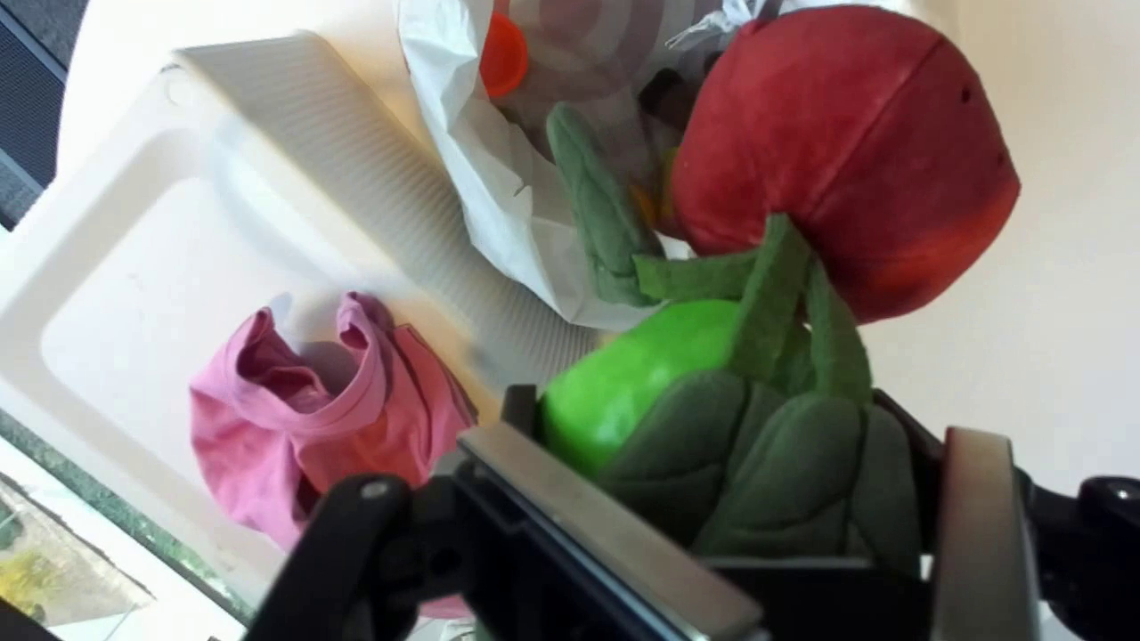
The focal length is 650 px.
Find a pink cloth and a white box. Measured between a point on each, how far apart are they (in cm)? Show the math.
Pink cloth: at (375, 435), depth ≈ 36.5 cm
White box: at (161, 266), depth ≈ 37.9 cm
Gap in the image plane ≈ 16.0 cm
Depth gap = 37.9 - 36.5 = 1.4 cm
Total distance = √(gap in the image plane² + depth gap²) = √(16.0² + 1.4²) = 16.1 cm
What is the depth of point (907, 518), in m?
0.111
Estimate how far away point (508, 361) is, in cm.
38.8
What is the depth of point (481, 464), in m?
0.113
